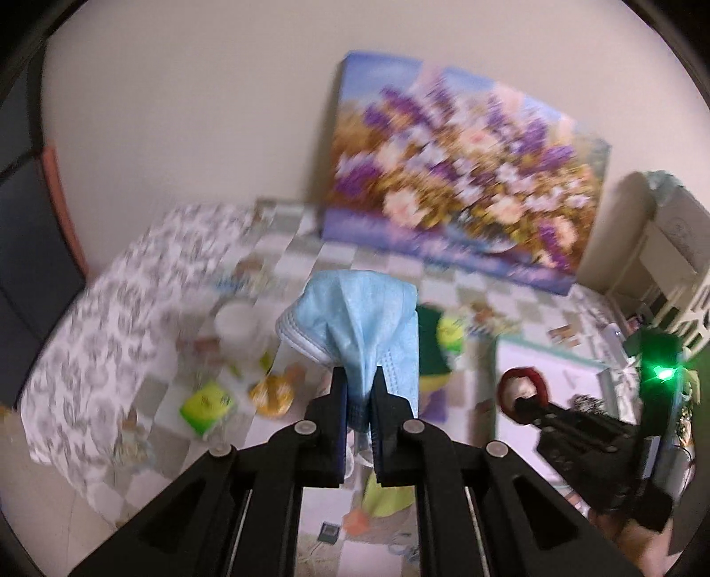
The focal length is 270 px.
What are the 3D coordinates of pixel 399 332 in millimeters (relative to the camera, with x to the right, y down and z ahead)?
(22, 13, 129)

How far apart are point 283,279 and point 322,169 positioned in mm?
277

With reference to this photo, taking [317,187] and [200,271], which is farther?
[317,187]

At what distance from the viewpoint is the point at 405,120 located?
0.403m

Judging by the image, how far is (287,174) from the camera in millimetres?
568

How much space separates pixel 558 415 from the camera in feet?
0.554

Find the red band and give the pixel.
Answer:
(537, 377)

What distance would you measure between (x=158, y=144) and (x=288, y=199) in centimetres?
47.6

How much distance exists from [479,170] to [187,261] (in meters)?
0.599

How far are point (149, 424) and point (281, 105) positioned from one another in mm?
636

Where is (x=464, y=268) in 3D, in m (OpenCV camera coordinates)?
(0.230, -0.076, 0.529)

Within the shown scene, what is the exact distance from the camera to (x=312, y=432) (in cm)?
7.5

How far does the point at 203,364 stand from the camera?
0.334m

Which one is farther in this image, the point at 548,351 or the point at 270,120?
the point at 270,120

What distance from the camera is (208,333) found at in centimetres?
37.0

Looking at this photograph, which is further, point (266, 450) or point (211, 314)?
point (211, 314)

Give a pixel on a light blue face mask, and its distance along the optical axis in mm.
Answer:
(355,311), 117 mm

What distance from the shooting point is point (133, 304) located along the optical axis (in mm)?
386

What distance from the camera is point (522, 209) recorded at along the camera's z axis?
44.5 cm
